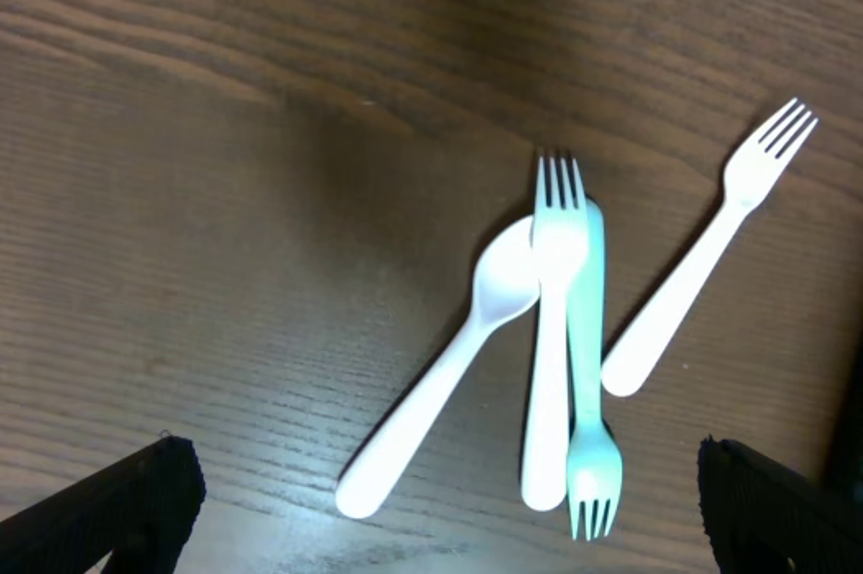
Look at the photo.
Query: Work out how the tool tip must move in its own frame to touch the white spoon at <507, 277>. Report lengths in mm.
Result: 29 mm to the right, 32 mm down, 143 mm forward
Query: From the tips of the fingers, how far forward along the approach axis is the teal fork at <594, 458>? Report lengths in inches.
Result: 4.3 in
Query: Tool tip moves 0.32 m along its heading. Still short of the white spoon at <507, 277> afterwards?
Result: no
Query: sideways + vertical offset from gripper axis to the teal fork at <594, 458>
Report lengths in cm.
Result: 6.9 cm to the right, 10.7 cm down
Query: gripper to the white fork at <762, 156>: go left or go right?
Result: right
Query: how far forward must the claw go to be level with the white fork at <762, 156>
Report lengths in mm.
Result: 184 mm
